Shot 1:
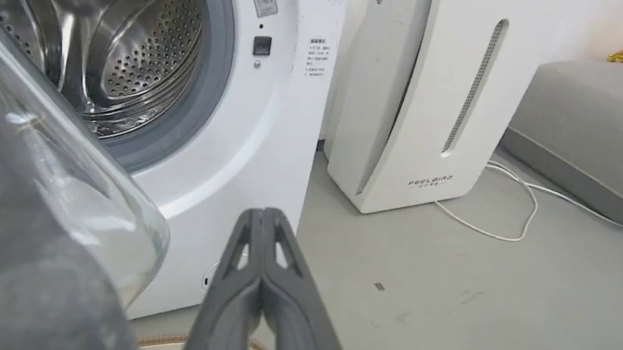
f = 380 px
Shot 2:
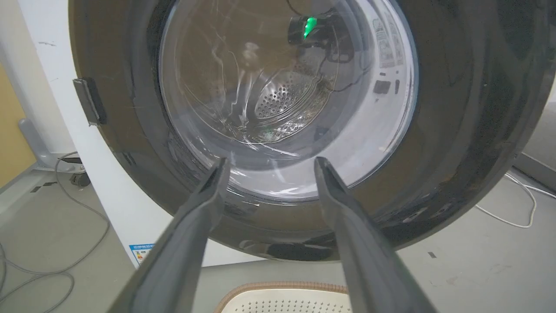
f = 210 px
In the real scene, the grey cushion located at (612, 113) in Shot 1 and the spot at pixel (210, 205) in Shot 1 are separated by 110 cm, point to point.
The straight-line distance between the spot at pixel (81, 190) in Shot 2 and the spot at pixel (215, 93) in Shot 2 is 81 cm.
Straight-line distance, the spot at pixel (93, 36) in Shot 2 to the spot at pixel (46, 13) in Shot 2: 7 cm.
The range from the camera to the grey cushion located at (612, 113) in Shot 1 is 106 cm.
